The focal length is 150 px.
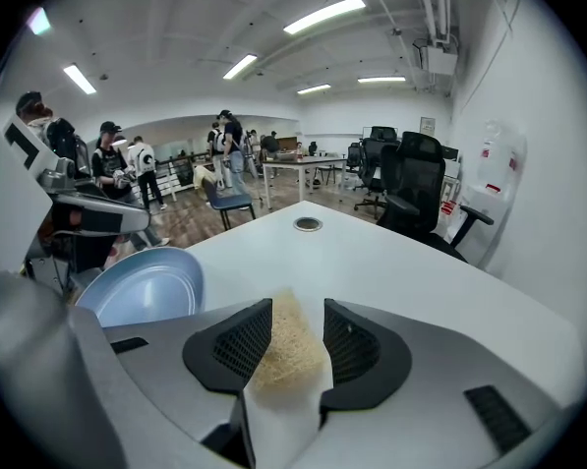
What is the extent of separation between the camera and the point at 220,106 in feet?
11.140

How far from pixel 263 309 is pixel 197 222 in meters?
2.436

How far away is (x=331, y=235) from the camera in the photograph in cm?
29.8

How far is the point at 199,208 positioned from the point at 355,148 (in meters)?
4.706

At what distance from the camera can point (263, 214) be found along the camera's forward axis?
2210 mm

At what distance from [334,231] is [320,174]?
4.289 m

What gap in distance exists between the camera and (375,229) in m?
0.311

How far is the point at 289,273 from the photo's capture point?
219 millimetres

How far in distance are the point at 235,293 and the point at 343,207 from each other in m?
2.354

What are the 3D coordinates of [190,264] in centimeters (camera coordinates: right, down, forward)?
(-15.5, 4.7, 19.6)

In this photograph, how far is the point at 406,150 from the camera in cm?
72.1

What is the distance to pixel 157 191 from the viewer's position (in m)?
2.588

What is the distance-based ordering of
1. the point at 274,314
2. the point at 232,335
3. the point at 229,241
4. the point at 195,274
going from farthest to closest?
the point at 229,241 → the point at 195,274 → the point at 274,314 → the point at 232,335

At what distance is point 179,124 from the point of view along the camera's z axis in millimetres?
3054

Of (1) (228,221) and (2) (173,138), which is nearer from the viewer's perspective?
(1) (228,221)

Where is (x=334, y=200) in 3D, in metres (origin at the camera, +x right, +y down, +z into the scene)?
(0.759, -0.631, 2.628)

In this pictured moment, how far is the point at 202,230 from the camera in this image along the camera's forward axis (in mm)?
1833

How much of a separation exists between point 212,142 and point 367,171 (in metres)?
3.269

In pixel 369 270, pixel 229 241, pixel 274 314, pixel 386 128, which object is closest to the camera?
pixel 274 314

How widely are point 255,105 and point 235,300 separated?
597.4cm

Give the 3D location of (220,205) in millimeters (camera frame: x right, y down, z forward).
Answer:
(-743, -298, 1410)

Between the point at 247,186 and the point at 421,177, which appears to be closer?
the point at 421,177
